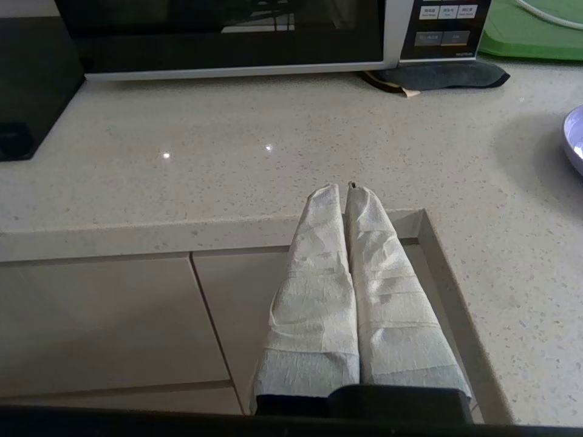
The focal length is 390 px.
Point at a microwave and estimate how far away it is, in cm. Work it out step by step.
Position in the image: (143, 38)
Endpoints: (73, 40), (479, 40)
Size in the image = 479 - 73 = 406 px
Real size ≈ 48.2 cm
Depth = focal length × real size / size in the image = 390 × 48.2 / 406 = 46.3 cm
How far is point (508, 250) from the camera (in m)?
0.318
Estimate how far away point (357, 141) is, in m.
0.427
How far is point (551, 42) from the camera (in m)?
0.573
